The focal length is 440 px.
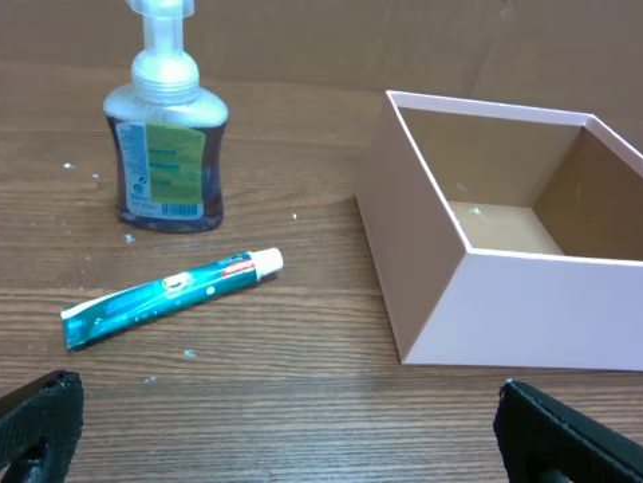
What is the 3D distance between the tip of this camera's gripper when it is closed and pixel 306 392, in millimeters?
172

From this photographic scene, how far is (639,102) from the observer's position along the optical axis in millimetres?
713

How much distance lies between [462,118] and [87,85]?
16.49 inches

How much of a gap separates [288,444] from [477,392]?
0.127m

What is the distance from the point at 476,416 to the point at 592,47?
1.965 feet

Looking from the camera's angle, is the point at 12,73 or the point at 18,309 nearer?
the point at 18,309

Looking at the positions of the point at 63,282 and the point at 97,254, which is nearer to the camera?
the point at 63,282

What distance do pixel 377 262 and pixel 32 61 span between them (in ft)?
1.638

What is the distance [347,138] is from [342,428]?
0.338m

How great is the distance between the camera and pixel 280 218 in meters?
0.373

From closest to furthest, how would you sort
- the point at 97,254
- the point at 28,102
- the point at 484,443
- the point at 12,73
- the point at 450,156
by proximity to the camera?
1. the point at 484,443
2. the point at 97,254
3. the point at 450,156
4. the point at 28,102
5. the point at 12,73

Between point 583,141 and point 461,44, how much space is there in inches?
10.98

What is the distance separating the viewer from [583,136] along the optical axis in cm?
39.2

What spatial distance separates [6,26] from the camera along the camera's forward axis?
483 millimetres

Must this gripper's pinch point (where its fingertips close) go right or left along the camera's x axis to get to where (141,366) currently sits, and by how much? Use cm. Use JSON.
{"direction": "left", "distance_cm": 9.8}

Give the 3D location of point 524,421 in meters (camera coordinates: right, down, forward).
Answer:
(0.039, 0.035, 0.087)

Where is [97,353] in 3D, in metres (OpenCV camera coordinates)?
(-0.134, 0.067, 0.247)

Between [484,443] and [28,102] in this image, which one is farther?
[28,102]

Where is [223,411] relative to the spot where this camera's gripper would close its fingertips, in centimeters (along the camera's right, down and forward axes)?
(-4.7, 6.1, 14.4)

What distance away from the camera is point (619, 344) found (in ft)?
0.951

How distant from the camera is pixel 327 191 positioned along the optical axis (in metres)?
0.417

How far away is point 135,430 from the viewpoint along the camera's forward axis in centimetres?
22.1

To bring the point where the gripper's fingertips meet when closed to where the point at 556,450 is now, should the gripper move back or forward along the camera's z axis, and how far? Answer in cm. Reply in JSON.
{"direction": "back", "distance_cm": 1.7}

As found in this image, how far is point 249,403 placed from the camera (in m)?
0.245

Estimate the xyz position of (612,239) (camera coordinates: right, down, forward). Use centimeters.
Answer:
(22.7, -0.2, 35.7)

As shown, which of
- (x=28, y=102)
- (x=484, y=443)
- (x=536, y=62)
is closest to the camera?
(x=484, y=443)

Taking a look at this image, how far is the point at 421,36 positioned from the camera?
585 mm
